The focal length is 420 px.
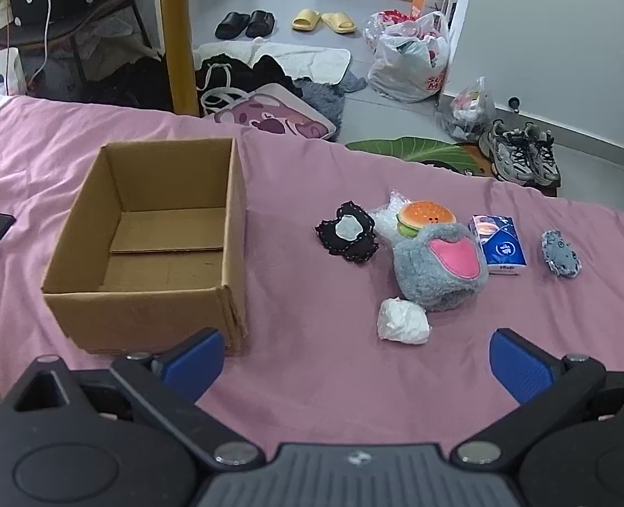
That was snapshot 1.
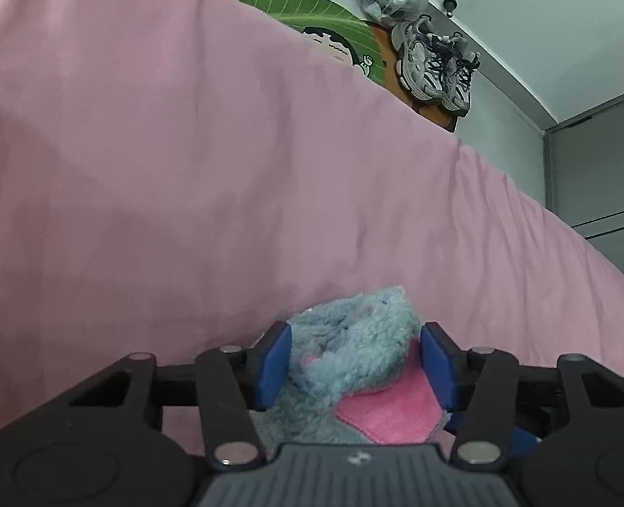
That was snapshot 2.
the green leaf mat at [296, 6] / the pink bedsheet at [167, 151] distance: 0.854 m
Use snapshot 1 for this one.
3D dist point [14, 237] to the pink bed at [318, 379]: 0.420 m
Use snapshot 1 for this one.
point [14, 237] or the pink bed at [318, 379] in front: the pink bed at [318, 379]
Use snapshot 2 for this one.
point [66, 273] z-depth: 0.152 m
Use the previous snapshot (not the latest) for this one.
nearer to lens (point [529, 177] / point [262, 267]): point [262, 267]
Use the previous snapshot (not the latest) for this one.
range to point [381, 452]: 0.062 m
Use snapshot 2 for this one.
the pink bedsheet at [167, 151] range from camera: 0.184 m
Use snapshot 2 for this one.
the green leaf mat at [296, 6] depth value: 0.854 m
